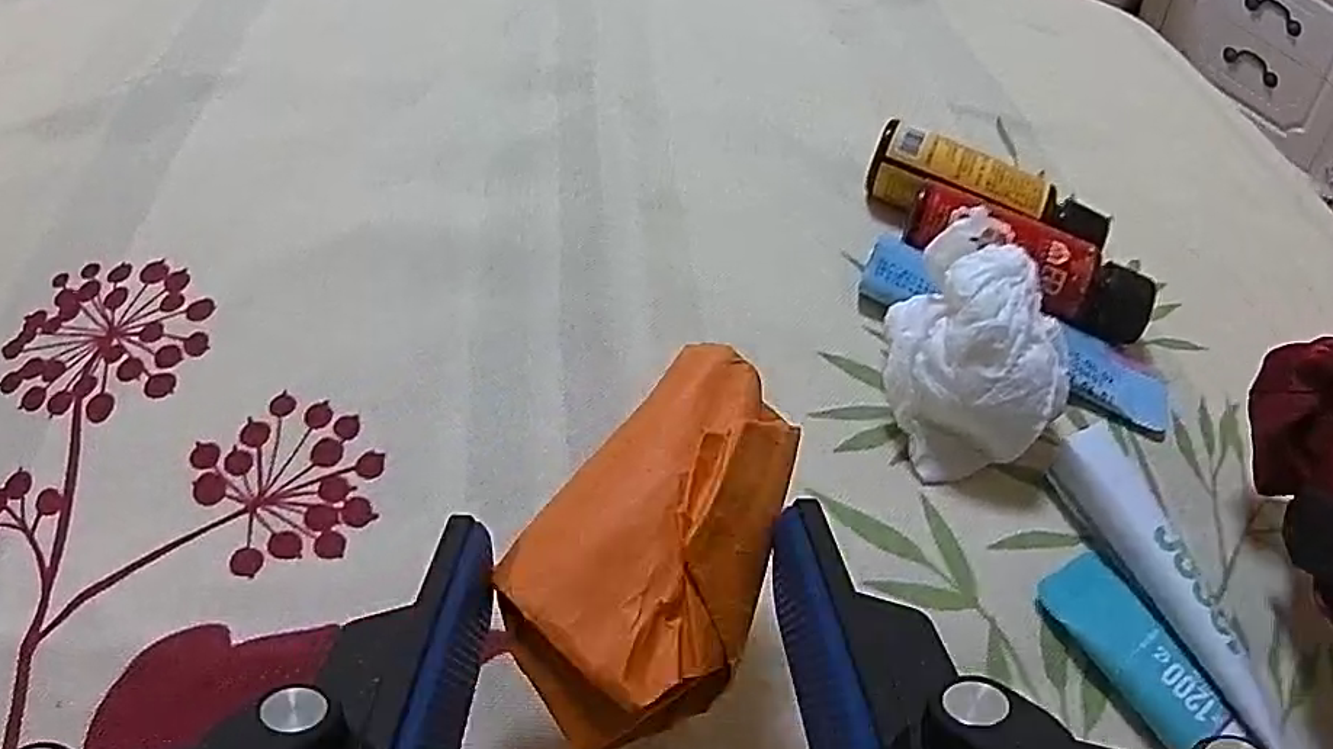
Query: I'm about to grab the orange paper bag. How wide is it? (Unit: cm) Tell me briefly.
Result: Around 3 centimetres across.
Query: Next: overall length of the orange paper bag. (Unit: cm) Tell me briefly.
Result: About 5 centimetres.
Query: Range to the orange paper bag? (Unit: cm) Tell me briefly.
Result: Maybe 11 centimetres.
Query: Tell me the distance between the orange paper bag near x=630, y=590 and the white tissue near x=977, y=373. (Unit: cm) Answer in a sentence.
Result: I'd say 10 centimetres.
